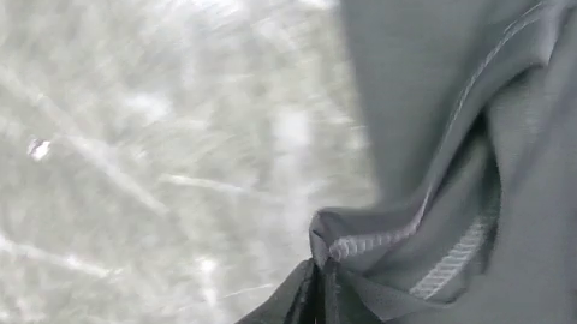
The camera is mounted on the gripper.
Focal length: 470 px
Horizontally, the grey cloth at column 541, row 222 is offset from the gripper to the right.
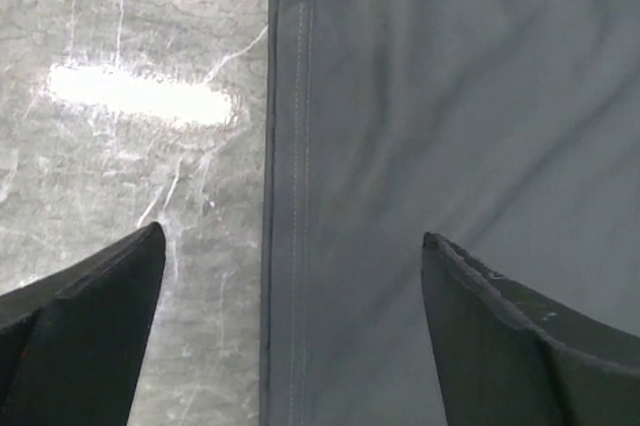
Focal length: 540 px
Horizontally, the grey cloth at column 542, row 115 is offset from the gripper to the right.
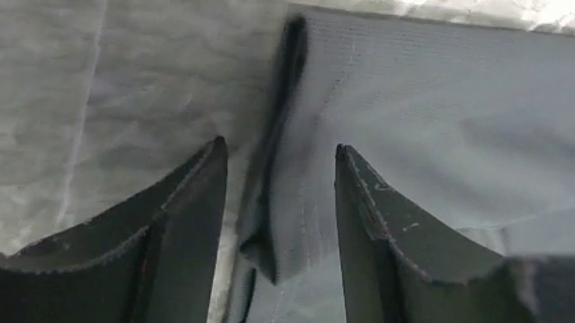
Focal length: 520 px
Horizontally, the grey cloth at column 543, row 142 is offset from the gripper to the right.
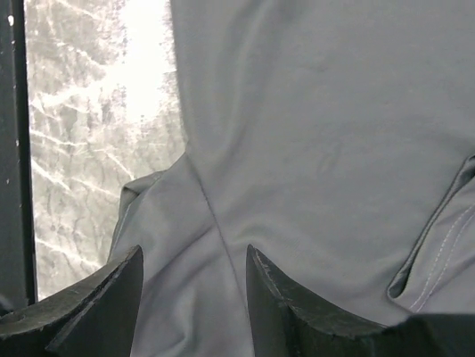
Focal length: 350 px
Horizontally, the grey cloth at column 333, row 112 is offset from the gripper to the right.
